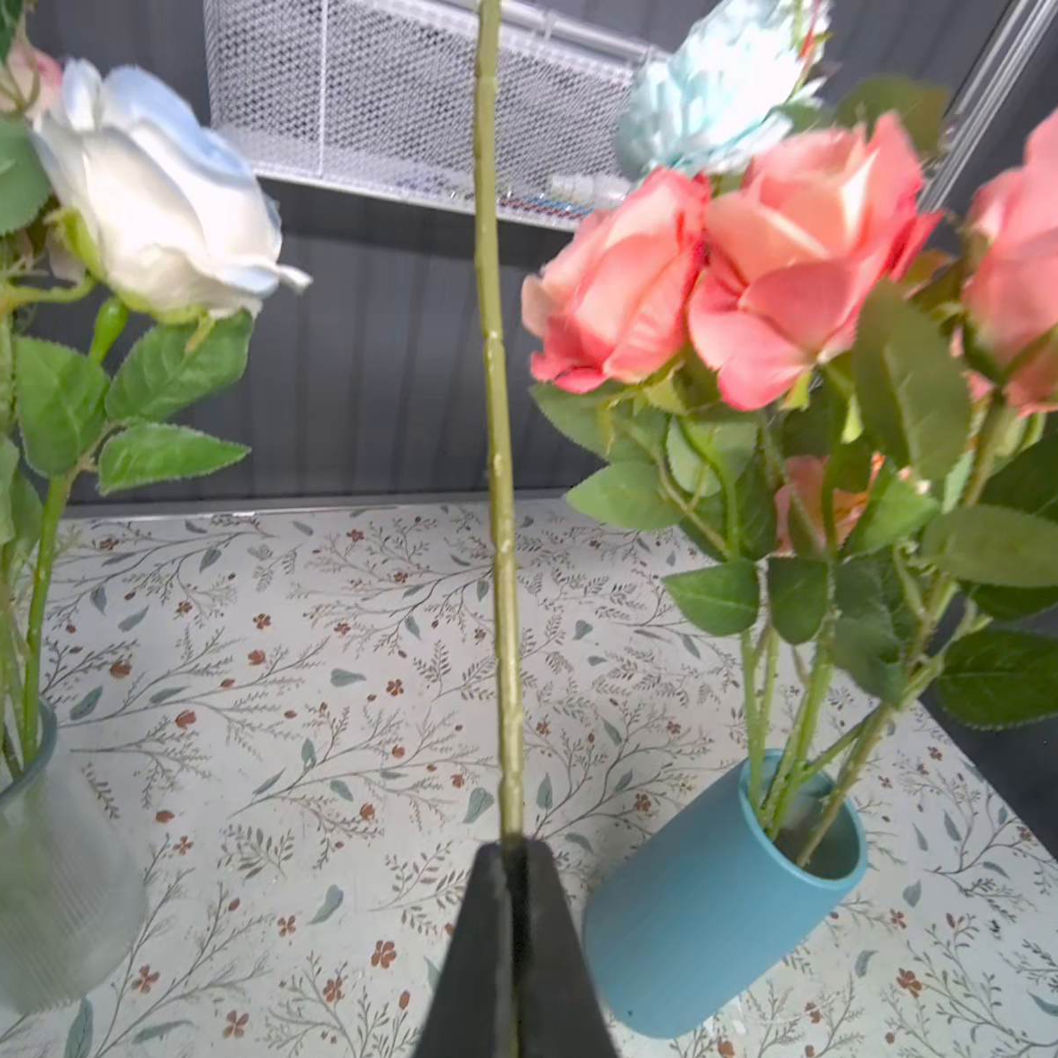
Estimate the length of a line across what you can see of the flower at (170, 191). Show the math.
True span: about 5.7 cm
Edge pixels: (94, 271), (222, 139)
Span in pixels = sqrt((222 - 94)^2 + (271 - 139)^2) = 184 px
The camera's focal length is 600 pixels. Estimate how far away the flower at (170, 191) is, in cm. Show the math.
Distance = focal length * true span / span in pixels = 600 * 5.7 / 184 = 18.6 cm
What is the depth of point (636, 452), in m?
0.255
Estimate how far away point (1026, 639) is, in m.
0.186
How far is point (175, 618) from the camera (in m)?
0.551
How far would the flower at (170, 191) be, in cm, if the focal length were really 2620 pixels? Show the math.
Distance = focal length * true span / span in pixels = 2620 * 5.7 / 184 = 81.2 cm
